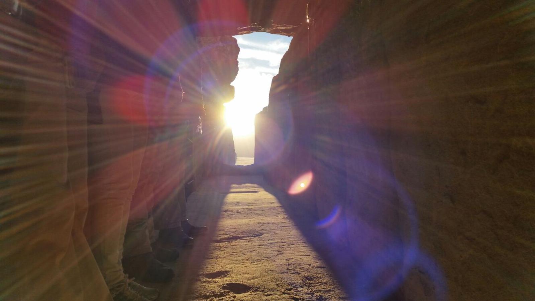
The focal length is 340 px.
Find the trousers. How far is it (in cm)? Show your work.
Location: (113, 177)
Edges: (112, 292), (121, 88)
Span in pixels = sqrt((121 - 112)^2 + (292 - 88)^2) = 204 px
Real span: about 85.4 cm
Depth = focal length * real span / span in pixels = 340 * 85.4 / 204 = 142.3 cm
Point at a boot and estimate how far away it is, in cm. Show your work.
Location: (147, 268)
Edges: (122, 261), (173, 276)
Span in pixels = sqrt((173 - 122)^2 + (276 - 261)^2) = 53 px
Real span: about 25.9 cm
Depth = focal length * real span / span in pixels = 340 * 25.9 / 53 = 166.2 cm
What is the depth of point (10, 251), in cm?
90.7
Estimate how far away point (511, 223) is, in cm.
93.4
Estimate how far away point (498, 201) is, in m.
0.966
